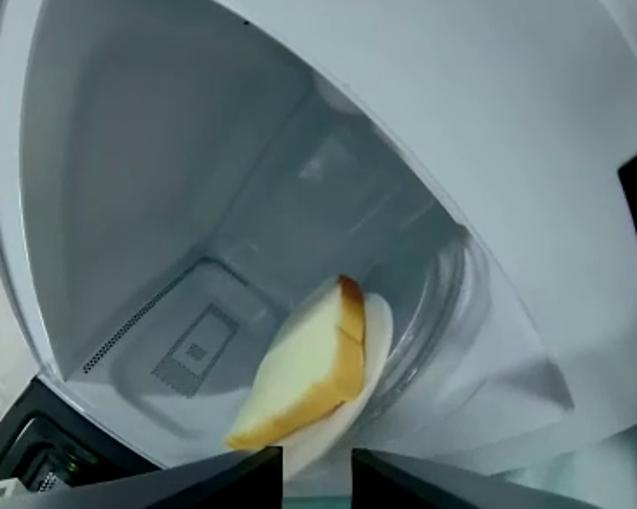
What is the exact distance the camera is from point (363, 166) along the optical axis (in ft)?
1.001

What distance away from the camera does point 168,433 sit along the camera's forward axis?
0.622 ft

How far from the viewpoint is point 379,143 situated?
290 millimetres

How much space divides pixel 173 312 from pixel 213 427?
154 mm

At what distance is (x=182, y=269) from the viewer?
1.117ft

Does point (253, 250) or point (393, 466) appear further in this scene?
point (253, 250)

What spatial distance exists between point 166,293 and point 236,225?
13.4 cm

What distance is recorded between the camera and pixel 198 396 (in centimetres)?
25.3

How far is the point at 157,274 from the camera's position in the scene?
290 mm

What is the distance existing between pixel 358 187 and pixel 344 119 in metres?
0.077

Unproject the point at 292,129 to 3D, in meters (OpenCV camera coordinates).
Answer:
(-0.029, -0.143, 0.302)

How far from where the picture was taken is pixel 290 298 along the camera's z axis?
1.337ft

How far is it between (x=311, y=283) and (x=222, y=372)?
0.580 feet

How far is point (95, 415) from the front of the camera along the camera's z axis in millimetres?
162

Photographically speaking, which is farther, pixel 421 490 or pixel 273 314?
pixel 273 314

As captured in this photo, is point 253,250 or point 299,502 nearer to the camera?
point 299,502

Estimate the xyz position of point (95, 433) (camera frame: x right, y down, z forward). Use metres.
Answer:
(-0.200, 0.142, 0.153)

